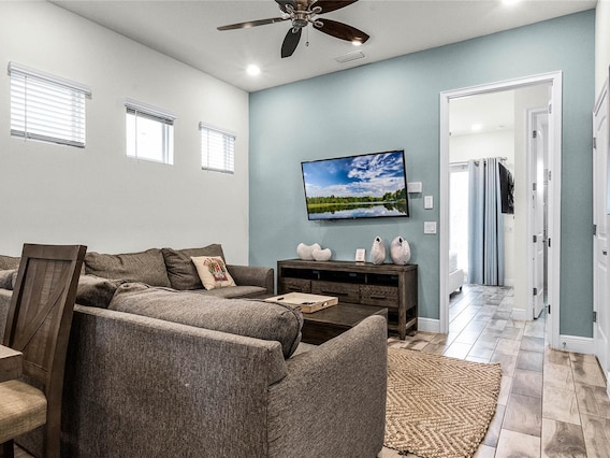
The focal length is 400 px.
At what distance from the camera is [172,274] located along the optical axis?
12.7ft

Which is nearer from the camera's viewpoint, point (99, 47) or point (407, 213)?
point (99, 47)

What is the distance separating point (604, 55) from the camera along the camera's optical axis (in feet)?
9.37

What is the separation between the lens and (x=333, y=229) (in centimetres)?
468

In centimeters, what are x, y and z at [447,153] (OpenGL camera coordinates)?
(141, 75, -396)

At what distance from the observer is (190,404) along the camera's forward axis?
1179mm

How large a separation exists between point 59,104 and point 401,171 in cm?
320

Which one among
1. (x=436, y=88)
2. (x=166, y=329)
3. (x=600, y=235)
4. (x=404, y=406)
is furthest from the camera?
(x=436, y=88)

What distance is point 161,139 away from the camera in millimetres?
4143

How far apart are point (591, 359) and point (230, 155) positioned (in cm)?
419

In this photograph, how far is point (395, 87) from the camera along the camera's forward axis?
167 inches

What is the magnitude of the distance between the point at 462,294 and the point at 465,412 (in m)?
4.35

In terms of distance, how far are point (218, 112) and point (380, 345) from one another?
12.8 ft

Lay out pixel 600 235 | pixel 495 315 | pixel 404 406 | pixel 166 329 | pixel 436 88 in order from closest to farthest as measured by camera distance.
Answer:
pixel 166 329
pixel 404 406
pixel 600 235
pixel 436 88
pixel 495 315

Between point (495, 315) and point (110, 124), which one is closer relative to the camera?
point (110, 124)

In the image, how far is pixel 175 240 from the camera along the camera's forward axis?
4.24 meters

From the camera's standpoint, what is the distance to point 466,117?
261 inches

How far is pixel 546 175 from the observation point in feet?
16.3

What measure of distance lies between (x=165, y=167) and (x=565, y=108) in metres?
3.77

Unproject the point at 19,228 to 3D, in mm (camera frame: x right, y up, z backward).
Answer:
(-2159, 4, -2938)

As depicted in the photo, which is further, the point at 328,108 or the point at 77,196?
the point at 328,108

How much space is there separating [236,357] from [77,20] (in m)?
3.56

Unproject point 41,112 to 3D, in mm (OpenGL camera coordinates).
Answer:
(-2082, 920, -3069)
